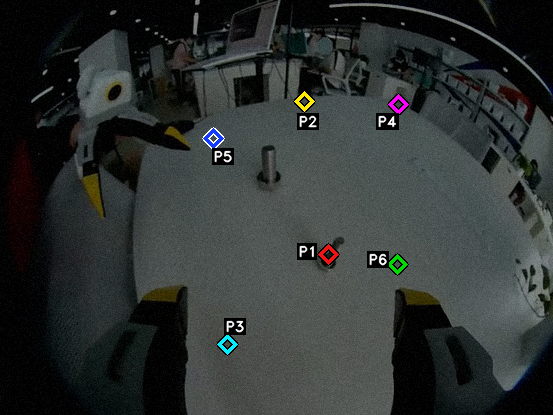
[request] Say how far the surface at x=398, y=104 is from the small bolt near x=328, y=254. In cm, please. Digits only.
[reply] 99.6
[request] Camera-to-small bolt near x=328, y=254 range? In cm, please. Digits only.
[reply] 17.9
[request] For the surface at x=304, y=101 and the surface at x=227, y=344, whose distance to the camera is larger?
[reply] surface at x=304, y=101
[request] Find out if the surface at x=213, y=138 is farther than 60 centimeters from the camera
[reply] No.
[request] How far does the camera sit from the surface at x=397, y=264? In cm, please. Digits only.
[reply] 19.9
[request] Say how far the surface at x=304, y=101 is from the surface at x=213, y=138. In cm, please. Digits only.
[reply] 35.8
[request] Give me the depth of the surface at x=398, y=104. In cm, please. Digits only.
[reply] 71.6
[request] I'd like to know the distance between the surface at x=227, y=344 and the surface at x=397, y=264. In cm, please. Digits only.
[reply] 22.1
